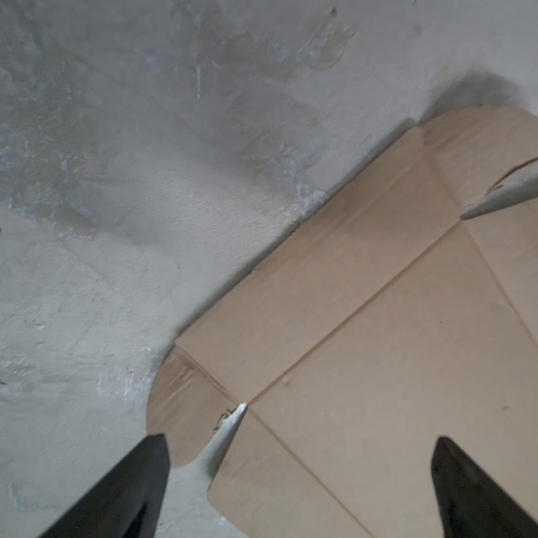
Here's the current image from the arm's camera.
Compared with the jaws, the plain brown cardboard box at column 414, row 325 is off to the right.
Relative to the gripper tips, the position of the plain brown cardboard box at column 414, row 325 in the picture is higher.
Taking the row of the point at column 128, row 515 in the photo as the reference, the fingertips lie above it.
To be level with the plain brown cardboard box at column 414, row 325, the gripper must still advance 7.4 centimetres.
